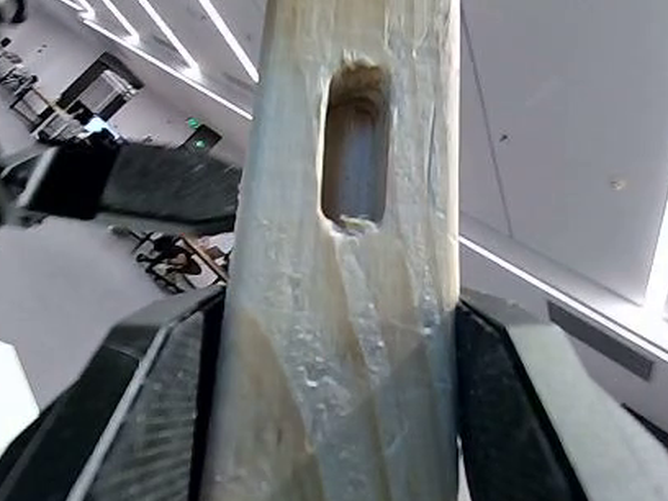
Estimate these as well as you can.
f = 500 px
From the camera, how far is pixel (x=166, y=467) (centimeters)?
It's roughly 6.8 cm from the lens.
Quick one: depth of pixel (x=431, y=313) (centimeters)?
Maybe 8.5 cm.
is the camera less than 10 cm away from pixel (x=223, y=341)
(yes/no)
yes
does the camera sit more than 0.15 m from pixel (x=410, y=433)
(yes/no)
no
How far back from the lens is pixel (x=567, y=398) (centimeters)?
Somewhere near 6.1 cm.
